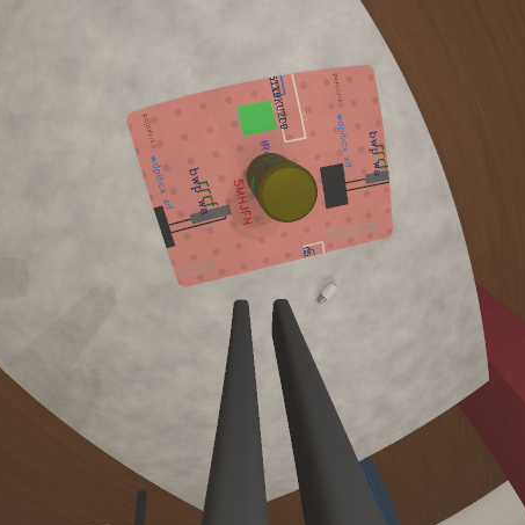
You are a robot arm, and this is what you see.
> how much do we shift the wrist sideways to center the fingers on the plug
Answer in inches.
right: 5.7 inches
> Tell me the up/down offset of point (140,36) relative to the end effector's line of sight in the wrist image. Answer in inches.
up: 7.5 inches
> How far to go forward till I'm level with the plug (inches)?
14.7 inches
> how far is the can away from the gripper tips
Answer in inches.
10.4 inches
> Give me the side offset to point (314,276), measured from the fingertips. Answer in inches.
right: 4.9 inches
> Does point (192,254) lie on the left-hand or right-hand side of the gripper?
left
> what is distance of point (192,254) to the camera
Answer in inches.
20.2 inches
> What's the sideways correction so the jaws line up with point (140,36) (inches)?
left: 5.0 inches
